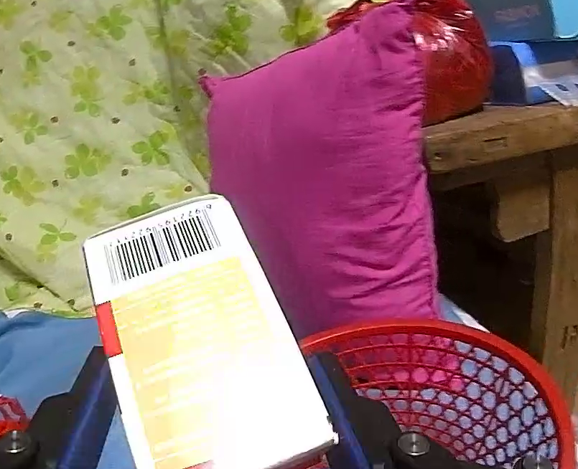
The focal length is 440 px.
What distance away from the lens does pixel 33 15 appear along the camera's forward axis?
990 mm

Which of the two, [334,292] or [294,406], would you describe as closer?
[294,406]

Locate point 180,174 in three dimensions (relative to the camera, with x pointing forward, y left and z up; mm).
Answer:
(1087, 272, 153)

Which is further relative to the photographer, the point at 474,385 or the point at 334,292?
the point at 334,292

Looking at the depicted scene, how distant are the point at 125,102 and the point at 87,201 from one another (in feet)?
0.936

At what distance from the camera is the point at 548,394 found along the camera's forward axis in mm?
227

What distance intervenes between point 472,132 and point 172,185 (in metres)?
0.823

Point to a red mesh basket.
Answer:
[453, 381]

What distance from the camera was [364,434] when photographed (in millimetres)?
85

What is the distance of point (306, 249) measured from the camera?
0.425m

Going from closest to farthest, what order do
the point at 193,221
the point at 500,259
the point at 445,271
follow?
the point at 193,221 < the point at 500,259 < the point at 445,271

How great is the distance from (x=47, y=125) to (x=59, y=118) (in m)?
0.038

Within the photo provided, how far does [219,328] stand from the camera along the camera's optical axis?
0.103m

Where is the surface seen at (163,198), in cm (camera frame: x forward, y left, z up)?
(106.1, 31.0, 9.1)

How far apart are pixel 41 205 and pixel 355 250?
97.3 cm

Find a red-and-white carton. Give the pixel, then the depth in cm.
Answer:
(209, 352), 9.9 cm

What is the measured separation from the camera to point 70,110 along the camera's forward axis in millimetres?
1054

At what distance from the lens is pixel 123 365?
0.314 feet

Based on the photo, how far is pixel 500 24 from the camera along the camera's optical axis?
1.635 ft
